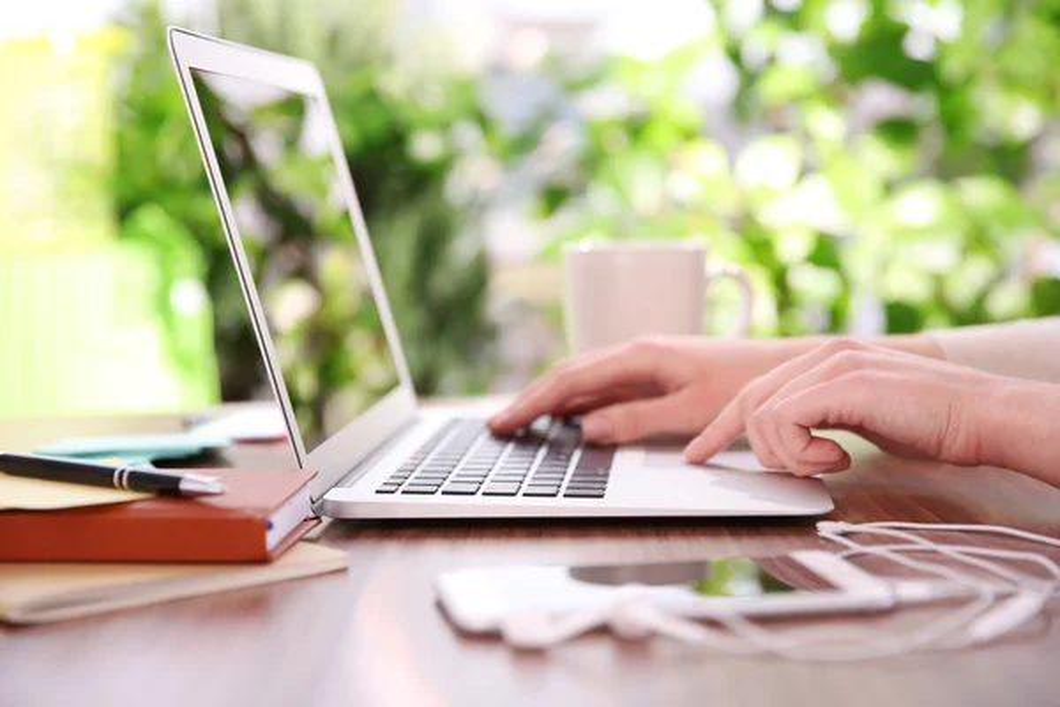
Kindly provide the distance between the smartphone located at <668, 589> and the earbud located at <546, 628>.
0.050 m
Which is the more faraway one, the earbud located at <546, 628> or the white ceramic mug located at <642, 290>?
the white ceramic mug
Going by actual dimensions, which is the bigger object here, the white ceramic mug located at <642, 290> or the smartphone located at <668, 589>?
the smartphone
